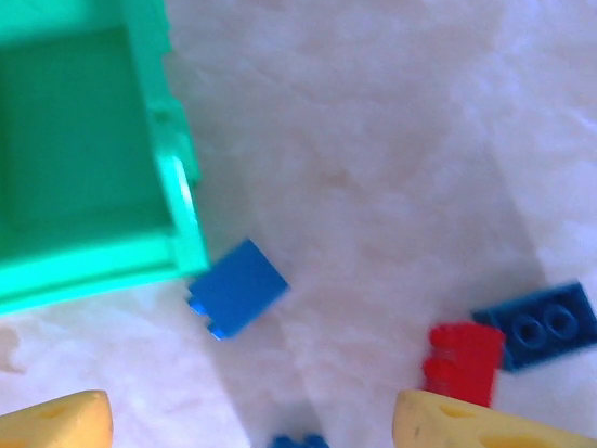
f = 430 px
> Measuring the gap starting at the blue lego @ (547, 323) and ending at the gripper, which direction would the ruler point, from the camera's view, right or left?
Left
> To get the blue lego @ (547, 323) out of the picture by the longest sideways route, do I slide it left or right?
Left
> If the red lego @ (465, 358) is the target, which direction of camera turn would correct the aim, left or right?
Right
